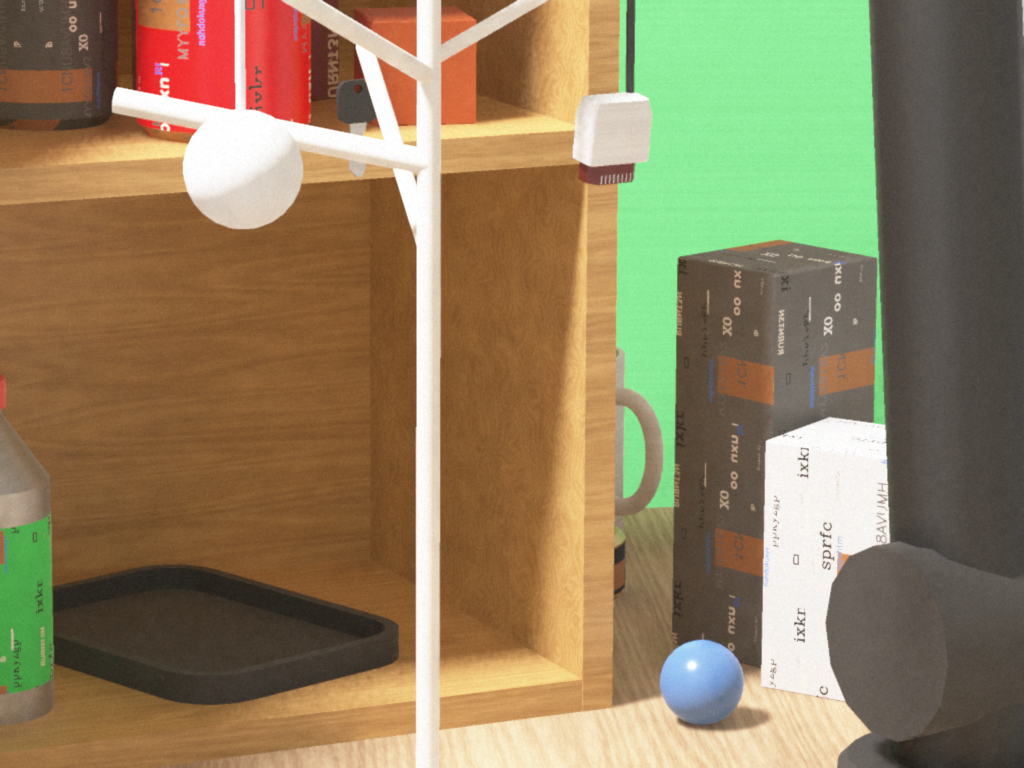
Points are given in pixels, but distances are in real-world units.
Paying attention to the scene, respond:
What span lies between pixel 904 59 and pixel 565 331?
0.966 feet

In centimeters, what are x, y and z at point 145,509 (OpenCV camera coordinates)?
(-18.8, 6.5, 224.7)

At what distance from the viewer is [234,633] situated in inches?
84.71

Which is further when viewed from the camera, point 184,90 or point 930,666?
point 184,90

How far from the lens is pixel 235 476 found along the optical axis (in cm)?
226.6

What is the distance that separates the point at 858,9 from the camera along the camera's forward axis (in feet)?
8.561

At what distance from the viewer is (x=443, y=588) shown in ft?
7.302

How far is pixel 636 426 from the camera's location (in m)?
2.653

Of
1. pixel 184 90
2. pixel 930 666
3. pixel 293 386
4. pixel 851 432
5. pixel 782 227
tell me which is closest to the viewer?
pixel 930 666

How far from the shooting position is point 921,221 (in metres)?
1.842

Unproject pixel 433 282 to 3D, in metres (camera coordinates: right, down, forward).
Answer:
(-0.031, -0.040, 1.713)

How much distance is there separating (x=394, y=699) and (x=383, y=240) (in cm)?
30.3

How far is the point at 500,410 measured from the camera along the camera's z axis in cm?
214.4

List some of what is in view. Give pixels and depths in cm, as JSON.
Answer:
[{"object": "ball", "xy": [702, 682], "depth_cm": 204.8}, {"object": "tray", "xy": [211, 635], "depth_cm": 214.8}]

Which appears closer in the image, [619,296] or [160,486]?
[160,486]

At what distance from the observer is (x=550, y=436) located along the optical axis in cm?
209.5

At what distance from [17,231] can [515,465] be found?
0.919 feet

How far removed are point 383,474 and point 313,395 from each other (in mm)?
55
